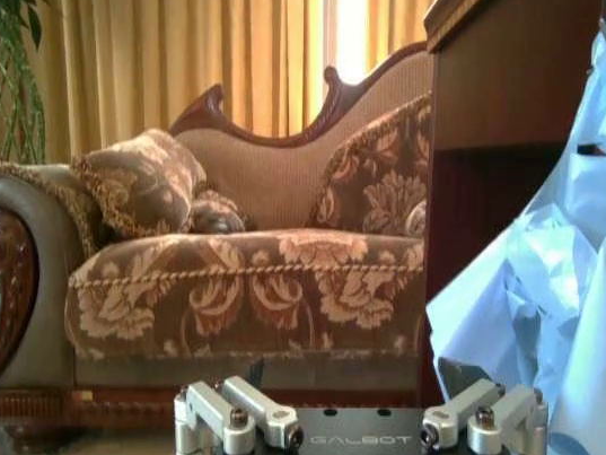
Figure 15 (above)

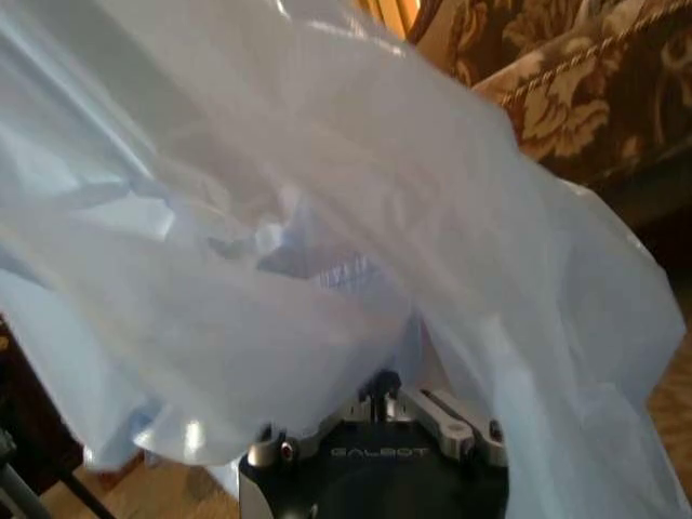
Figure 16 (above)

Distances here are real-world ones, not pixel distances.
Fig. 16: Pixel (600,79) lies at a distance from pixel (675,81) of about 10.4 cm.
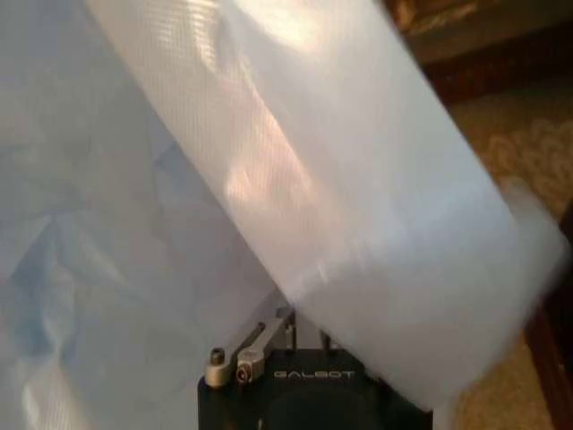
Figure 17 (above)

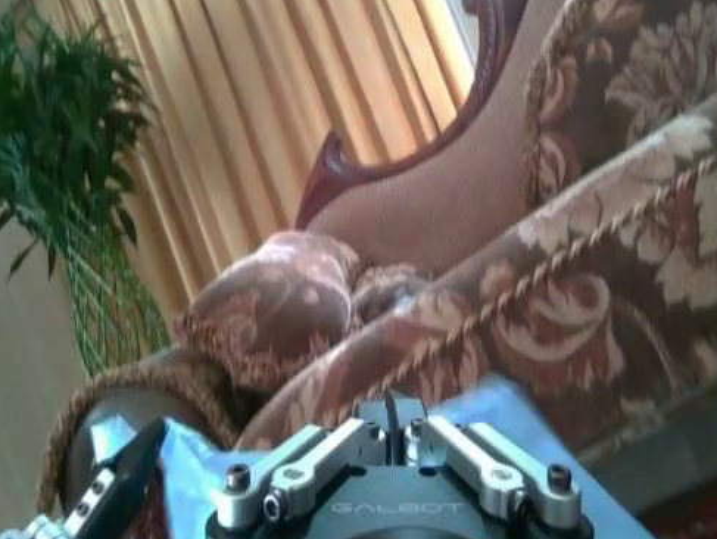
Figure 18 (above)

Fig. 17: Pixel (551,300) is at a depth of 41.6 cm.
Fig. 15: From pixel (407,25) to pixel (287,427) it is 252.6 cm.
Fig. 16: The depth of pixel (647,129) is 58.5 cm.
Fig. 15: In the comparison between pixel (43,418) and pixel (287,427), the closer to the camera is pixel (287,427).
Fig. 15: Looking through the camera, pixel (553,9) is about 30.0 cm away.
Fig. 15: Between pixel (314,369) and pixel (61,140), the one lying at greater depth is pixel (61,140).
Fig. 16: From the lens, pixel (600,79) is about 60.1 cm away.
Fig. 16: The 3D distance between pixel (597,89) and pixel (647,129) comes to 9.3 cm.
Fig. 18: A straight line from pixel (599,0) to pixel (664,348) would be 85.2 cm long.
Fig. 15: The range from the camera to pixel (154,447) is 111.5 cm.
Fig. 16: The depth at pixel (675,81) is 57.0 cm.
